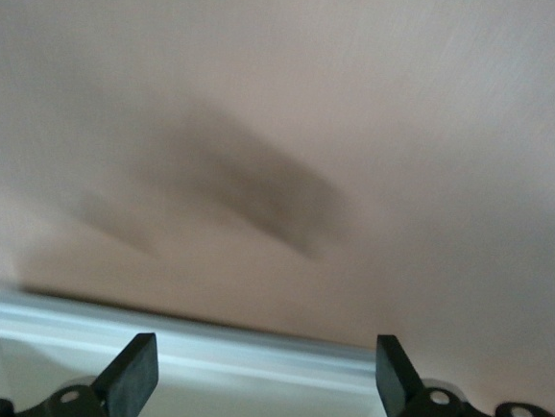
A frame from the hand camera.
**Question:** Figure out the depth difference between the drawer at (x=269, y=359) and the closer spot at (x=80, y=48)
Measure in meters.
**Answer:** 0.07

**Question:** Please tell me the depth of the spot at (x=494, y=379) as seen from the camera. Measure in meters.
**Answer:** 0.26

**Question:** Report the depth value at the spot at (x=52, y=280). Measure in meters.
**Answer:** 0.24

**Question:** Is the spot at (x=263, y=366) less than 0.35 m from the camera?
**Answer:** yes

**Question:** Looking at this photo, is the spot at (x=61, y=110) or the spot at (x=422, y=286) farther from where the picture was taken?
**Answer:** spot at (x=422, y=286)

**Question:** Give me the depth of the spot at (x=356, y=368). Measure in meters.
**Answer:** 0.24

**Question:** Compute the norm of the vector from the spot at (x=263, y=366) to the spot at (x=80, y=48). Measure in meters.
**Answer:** 0.20

